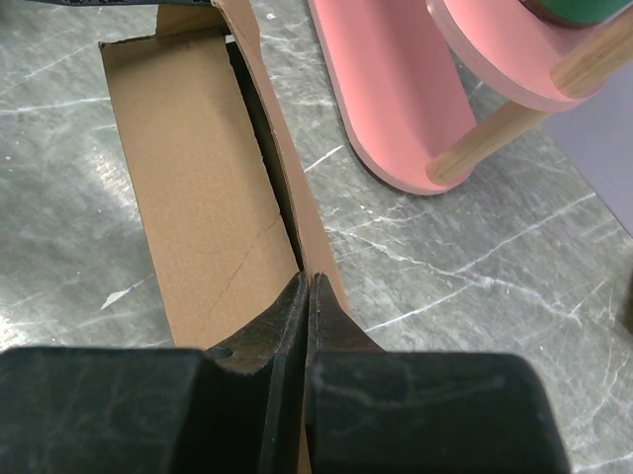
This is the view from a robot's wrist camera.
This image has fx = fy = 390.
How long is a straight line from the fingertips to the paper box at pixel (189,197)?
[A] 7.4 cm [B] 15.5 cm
A
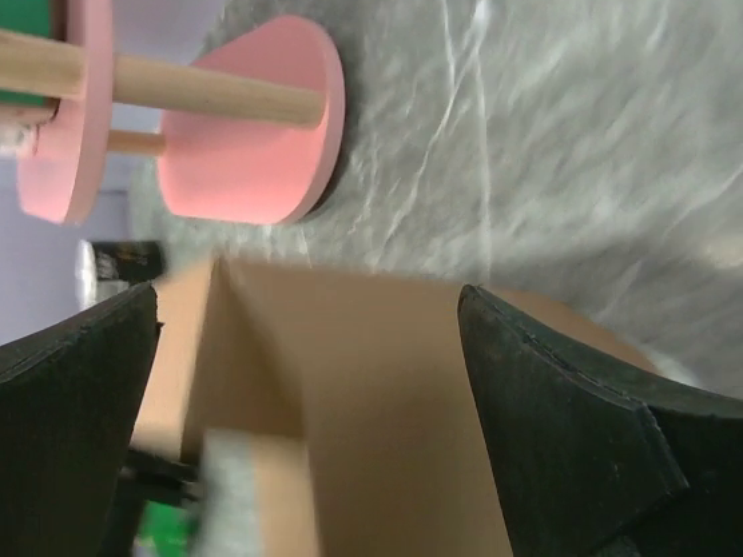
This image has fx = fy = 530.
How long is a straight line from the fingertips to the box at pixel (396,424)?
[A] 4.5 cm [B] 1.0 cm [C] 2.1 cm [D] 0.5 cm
A
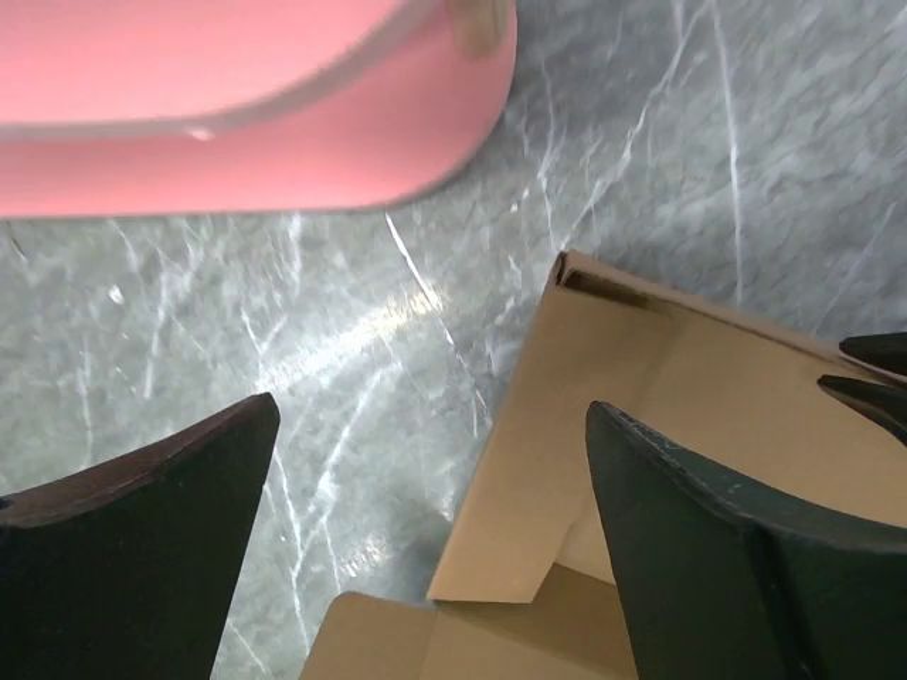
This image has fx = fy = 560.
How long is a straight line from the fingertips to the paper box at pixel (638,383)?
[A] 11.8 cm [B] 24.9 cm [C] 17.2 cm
A
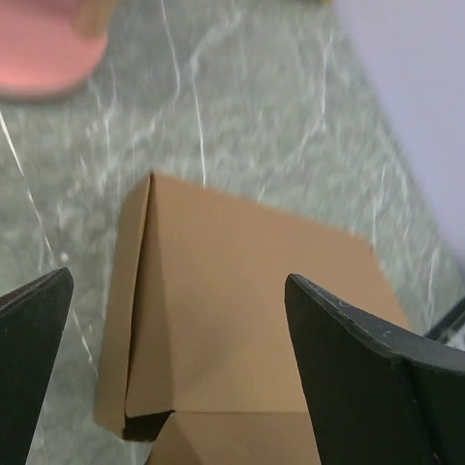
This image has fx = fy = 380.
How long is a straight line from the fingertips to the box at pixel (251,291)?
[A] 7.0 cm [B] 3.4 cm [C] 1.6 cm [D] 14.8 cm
D
